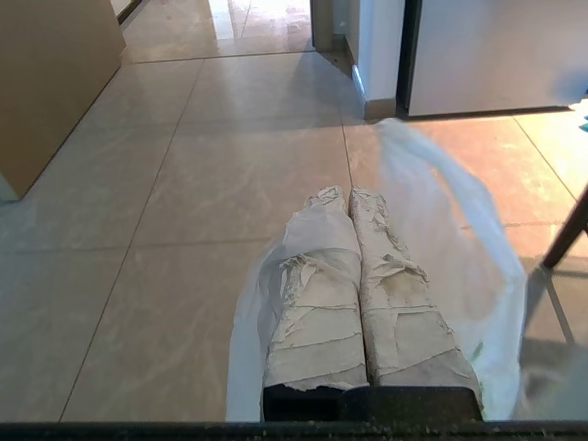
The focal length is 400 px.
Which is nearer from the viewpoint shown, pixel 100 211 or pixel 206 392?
pixel 206 392

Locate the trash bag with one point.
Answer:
(457, 245)

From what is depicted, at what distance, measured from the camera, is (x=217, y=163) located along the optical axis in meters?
1.318

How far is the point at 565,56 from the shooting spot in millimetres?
1265

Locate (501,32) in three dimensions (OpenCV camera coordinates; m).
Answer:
(0.648, -0.589, 1.207)

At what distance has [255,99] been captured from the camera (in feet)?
5.315

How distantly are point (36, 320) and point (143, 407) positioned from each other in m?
0.366

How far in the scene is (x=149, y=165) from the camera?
1340 millimetres

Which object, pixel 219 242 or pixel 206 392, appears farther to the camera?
pixel 219 242

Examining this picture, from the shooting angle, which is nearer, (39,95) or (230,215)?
(230,215)

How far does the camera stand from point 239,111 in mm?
1553

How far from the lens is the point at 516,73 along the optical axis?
51.21 inches

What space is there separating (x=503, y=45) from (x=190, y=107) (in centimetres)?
115.1

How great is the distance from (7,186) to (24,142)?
0.161m

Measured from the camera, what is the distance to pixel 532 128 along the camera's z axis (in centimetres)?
132.8

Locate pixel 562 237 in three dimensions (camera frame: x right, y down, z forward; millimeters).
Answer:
(590, 37, 841)

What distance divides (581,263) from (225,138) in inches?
44.75

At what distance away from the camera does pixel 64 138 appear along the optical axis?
1.473 meters
